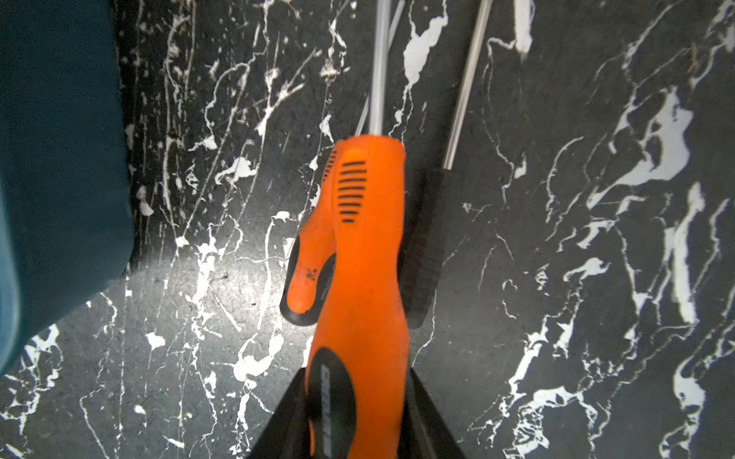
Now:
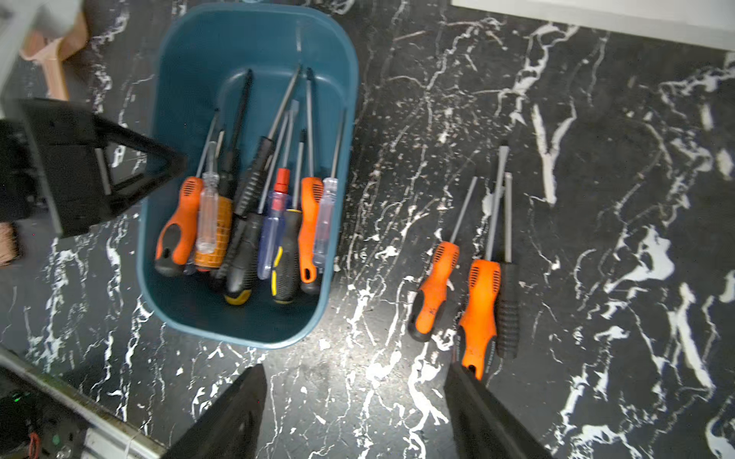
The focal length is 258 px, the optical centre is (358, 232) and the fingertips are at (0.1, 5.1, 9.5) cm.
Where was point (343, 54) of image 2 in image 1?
out of view
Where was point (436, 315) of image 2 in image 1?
[320, 280]
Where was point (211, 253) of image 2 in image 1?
out of view
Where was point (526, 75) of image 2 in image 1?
out of view
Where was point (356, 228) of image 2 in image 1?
[168, 127]
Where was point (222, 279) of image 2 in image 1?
out of view
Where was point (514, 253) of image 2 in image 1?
[458, 155]
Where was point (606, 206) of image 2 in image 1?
[611, 54]
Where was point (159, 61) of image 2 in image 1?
out of view
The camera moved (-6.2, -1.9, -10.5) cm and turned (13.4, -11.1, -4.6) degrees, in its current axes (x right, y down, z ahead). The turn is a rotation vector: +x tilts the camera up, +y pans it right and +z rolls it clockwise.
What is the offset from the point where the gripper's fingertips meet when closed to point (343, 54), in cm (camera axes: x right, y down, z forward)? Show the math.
Match in image 1: out of view, so can't triangulate
Depth by eye ≈ 20.7 cm
Right of the camera ≈ -1.1 cm
Down from the camera ≈ -13.4 cm
From the fingertips = (right, down, depth) − fingertips = (-1.1, -13.4, 20.7) − (0.1, 5.1, 9.5) = (-1.2, -18.5, 11.2) cm
Would the fingertips close on that exact spot? no
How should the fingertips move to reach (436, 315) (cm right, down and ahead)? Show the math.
Match in image 1: (320, 280)
Lens distortion: small
Corrected for the turn = (320, 280) rotated by (-13.4, 11.1, 4.6) degrees = (363, 344)
Shift in x = 363 − 436 = -73 px
Pixels from centre = 363 − 358 = 5 px
Depth = (focal length × move right − pixels from centre × move ahead) ÷ shift = (258 × (-6.2) − 5 × (-10.5)) ÷ (-73) = (-1599.6 − (-52.5)) ÷ (-73) = -1547.1 ÷ (-73) = 21.2 cm
Right of the camera ≈ 6.5 cm
Down from the camera ≈ 6.4 cm
From the fingertips = (right, down, depth) − fingertips = (6.5, 6.4, 21.2) − (0.1, 5.1, 9.5) = (6.4, 1.3, 11.7) cm
Would the fingertips close on that exact spot? no
